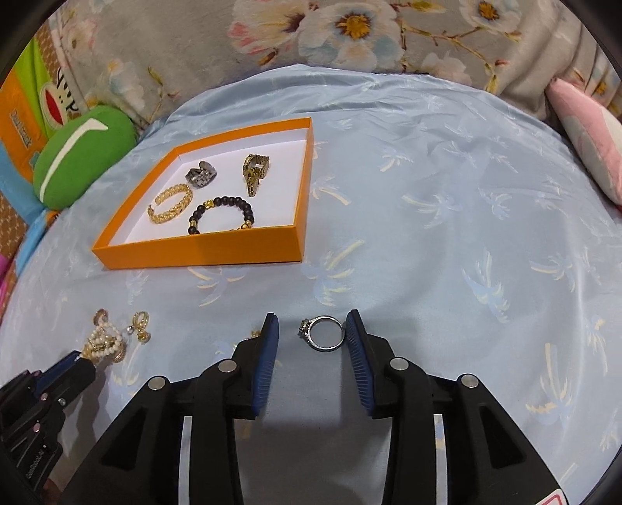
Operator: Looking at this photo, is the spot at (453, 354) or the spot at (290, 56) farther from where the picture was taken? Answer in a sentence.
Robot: Looking at the spot at (453, 354) and the spot at (290, 56), the one further back is the spot at (290, 56).
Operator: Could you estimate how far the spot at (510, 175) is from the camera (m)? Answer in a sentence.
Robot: From where the picture was taken, the spot at (510, 175) is about 0.204 m away.
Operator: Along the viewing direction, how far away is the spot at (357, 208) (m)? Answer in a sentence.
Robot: Judging by eye, the spot at (357, 208) is 0.185 m from the camera.
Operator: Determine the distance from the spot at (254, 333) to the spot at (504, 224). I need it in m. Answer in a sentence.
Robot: A straight line from the spot at (254, 333) to the spot at (504, 224) would be 0.211 m long.
